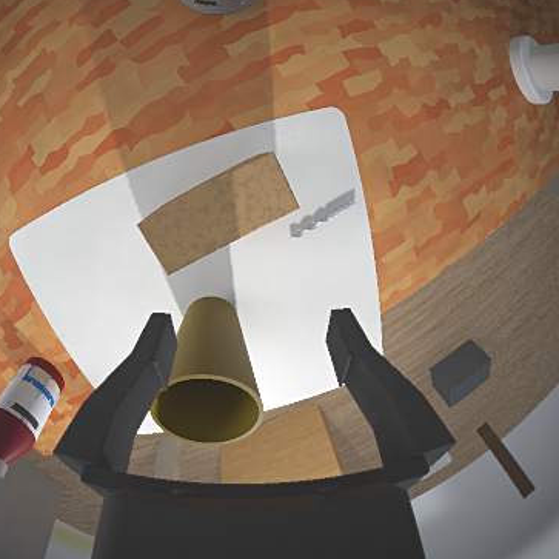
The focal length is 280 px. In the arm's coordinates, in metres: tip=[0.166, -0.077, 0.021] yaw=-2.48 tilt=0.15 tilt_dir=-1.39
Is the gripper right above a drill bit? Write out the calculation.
Drill bit: pixel (325, 219)
Where the gripper would land: (239, 253)
Error right in the image ~ 0.069 m
Error up in the image ~ 0.026 m
Image right, in the arm's axes = (cos(yaw), sin(yaw)) = (cos(-2.48), sin(-2.48)) = (-0.789, -0.614)
Image up, in the arm's axes = (-sin(yaw), cos(yaw)) = (0.614, -0.789)
Move = error right * image right + error up * image up = 0.069 * (-0.789, -0.614) + 0.026 * (0.614, -0.789) = (-0.038, -0.063) m
Goal = tip + move = (0.166, -0.077) + (-0.038, -0.063) = (0.128, -0.140) m
Length of the move = sqrt((-0.038)**2 + (-0.063)**2) = 0.074 m
Lined up (within 0.02 m)? 0.074 >= 0.02, so no
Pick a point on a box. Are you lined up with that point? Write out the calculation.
Box: pixel (219, 211)
Where the gripper would land: (239, 253)
Error right in the image ~ -0.012 m
Error up in the image ~ 0.046 m
Image right, in the arm's axes = (cos(yaw), sin(yaw)) = (cos(-2.48), sin(-2.48)) = (-0.789, -0.614)
Image up, in the arm's axes = (-sin(yaw), cos(yaw)) = (0.614, -0.789)
Move = error right * image right + error up * image up = -0.012 * (-0.789, -0.614) + 0.046 * (0.614, -0.789) = (0.038, -0.029) m
Goal = tip + move = (0.166, -0.077) + (0.038, -0.029) = (0.204, -0.106) m
Length of the move = sqrt(0.038**2 + (-0.029)**2) = 0.048 m
Lined up (within 0.02 m)? 0.048 >= 0.02, so no
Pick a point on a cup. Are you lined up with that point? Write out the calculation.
Cup: pixel (210, 399)
Where the gripper would land: (239, 253)
Error right in the image ~ -0.029 m
Error up in the image ~ -0.088 m
Image right, in the arm's axes = (cos(yaw), sin(yaw)) = (cos(-2.48), sin(-2.48)) = (-0.789, -0.614)
Image up, in the arm's axes = (-sin(yaw), cos(yaw)) = (0.614, -0.789)
Move = error right * image right + error up * image up = -0.029 * (-0.789, -0.614) + (-0.088) * (0.614, -0.789) = (-0.031, 0.087) m
Goal = tip + move = (0.166, -0.077) + (-0.031, 0.087) = (0.135, 0.010) m
Length of the move = sqrt((-0.031)**2 + 0.087**2) = 0.092 m
Lined up (within 0.02 m)? 0.092 >= 0.02, so no
